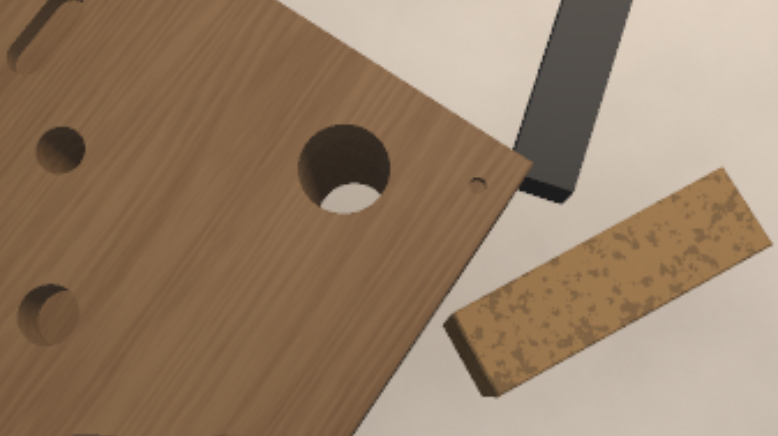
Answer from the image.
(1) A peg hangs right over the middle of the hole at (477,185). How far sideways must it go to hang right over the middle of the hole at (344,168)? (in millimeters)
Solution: 38 mm
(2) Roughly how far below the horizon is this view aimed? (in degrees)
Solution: 77°
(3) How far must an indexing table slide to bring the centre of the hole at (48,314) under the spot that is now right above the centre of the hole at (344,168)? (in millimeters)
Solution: 91 mm
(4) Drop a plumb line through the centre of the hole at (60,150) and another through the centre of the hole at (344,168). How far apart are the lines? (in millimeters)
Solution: 81 mm
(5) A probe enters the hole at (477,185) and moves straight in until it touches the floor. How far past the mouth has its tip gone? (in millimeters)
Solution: 3 mm
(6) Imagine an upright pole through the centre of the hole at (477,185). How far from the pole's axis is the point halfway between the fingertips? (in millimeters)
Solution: 79 mm
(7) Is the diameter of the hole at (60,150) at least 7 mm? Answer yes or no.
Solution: Yes
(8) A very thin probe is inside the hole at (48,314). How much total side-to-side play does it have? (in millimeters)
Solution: 17 mm
